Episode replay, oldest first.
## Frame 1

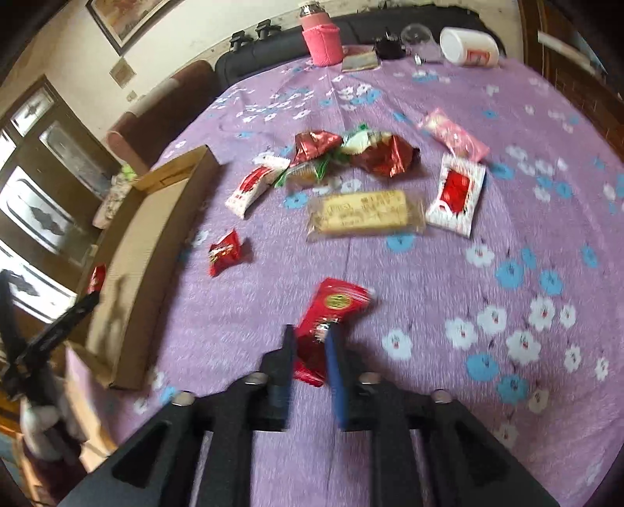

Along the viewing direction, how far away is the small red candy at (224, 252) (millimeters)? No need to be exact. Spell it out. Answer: one hundred eighty-eight millimetres
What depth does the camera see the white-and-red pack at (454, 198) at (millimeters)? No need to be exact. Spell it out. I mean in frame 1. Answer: one hundred forty-five millimetres
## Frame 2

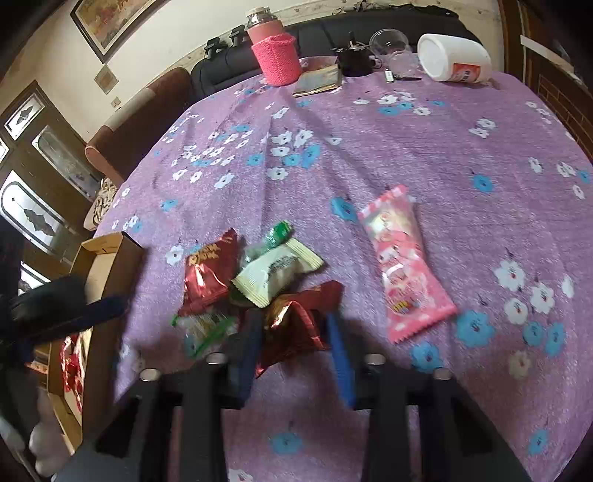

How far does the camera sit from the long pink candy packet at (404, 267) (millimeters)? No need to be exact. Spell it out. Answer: one hundred fourteen millimetres
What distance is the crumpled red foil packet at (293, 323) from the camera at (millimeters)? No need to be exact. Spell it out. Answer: one hundred eighteen millimetres
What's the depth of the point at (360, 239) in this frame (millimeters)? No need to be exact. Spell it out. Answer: one hundred fifty millimetres
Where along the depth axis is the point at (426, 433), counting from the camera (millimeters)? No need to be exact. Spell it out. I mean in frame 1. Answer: fifty-five millimetres
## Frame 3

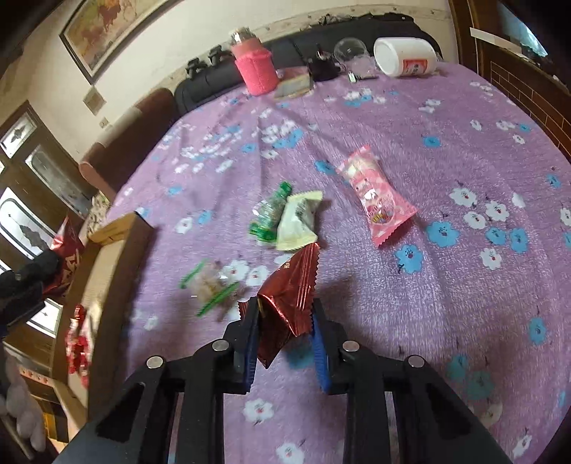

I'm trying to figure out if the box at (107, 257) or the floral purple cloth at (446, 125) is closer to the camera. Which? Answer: the floral purple cloth
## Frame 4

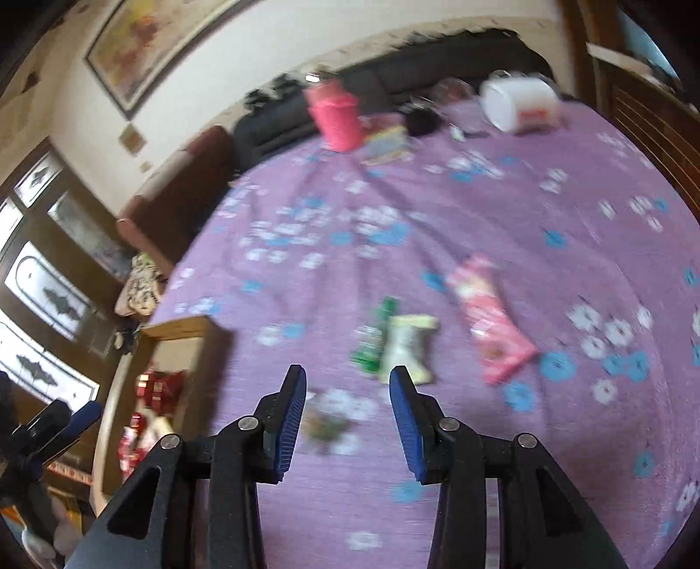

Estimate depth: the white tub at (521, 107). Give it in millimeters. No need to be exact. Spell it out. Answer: two hundred forty-five millimetres
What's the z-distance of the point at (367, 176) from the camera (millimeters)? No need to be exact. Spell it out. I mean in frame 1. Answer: one hundred ninety-seven millimetres
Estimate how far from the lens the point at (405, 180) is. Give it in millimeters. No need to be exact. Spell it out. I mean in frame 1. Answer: one hundred eighty-one millimetres
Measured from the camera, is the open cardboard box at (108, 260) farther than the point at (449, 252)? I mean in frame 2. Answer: yes
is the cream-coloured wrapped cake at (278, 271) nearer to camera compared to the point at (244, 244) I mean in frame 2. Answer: yes
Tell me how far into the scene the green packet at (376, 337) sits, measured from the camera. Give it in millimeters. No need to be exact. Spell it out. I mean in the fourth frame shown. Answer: two hundred twelve millimetres
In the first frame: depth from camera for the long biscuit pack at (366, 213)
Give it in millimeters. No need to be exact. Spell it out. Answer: one hundred sixty-seven millimetres
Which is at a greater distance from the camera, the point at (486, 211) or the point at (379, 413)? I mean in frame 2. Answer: the point at (486, 211)
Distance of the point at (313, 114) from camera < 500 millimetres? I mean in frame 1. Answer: yes
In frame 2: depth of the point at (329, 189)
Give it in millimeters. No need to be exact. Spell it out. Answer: one hundred seventy-one millimetres
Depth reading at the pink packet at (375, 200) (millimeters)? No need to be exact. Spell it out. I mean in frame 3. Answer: one hundred forty-eight millimetres
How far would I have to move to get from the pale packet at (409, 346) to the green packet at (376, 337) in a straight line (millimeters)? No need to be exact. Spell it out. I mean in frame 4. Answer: twenty-seven millimetres
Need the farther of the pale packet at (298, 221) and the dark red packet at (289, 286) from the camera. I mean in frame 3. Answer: the pale packet
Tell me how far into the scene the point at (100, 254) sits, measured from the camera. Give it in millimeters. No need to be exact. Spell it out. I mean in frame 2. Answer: two hundred ninety-eight millimetres
